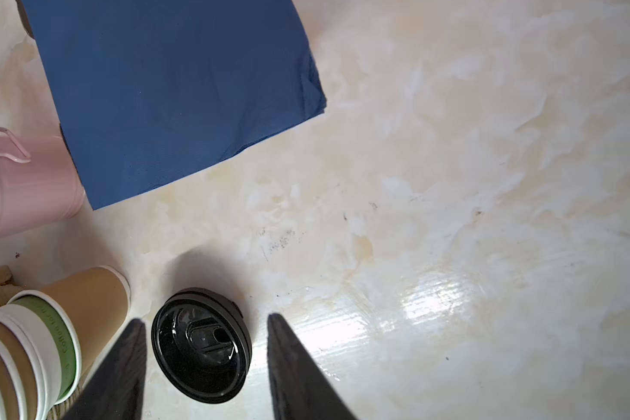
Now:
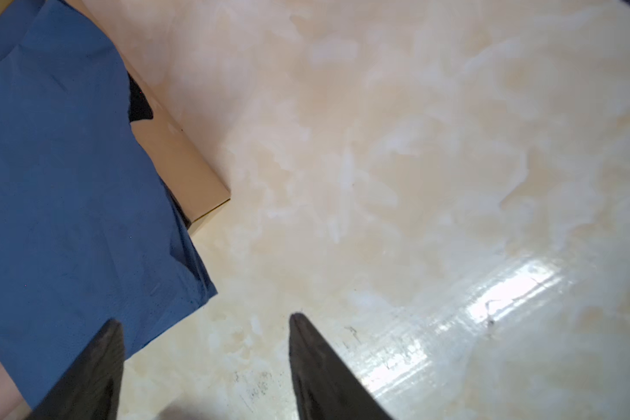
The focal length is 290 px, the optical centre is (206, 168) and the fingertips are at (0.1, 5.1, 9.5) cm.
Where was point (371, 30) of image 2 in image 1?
out of view
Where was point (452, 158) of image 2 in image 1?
[495, 88]
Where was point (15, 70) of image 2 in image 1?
out of view
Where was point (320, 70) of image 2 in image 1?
out of view
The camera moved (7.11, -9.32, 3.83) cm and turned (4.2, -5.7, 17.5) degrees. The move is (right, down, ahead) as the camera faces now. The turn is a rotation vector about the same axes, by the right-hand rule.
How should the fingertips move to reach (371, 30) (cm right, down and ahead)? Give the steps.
Same point in image 1: out of view, so can't triangulate
Depth by eye ≈ 15.7 cm
Right of the camera ≈ 9.0 cm
Down from the camera ≈ -7.0 cm
Offset = (right, down, depth) - fingertips = (9.0, -7.0, 15.7) - (0.1, 5.1, 9.5) = (8.9, -12.1, 6.2) cm
Would closing now pinch that exact spot? no
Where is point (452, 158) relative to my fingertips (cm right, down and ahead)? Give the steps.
Same point in image 1: (495, 88)
Lens distortion: small
Corrected for the turn = (495, 88) rotated by (-4.2, 5.7, -17.5) degrees = (509, 10)
Disparity in y = 10 - 158 = -148 px
Pixels from centre = 10 - 168 = -158 px
Depth = (focal length * move down - pixels from centre * move ahead) / disparity = (290 * (-9.32) - (-158) * 3.83) / (-148) = (-2702.8 - (-605.14)) / (-148) = -2097.66 / (-148) = 14.2 cm
Right of the camera = (x - centre x) * depth / focal length = (452 - 206) * 14.2 / 290 = 12.0 cm
Down from the camera = (y - centre y) * depth / focal length = (158 - 168) * 14.2 / 290 = -0.5 cm
Offset = (right, down, depth) - fingertips = (12.0, -0.5, 14.2) - (0.1, 5.1, 9.5) = (11.9, -5.6, 4.7) cm
Would closing now pinch that exact spot? no
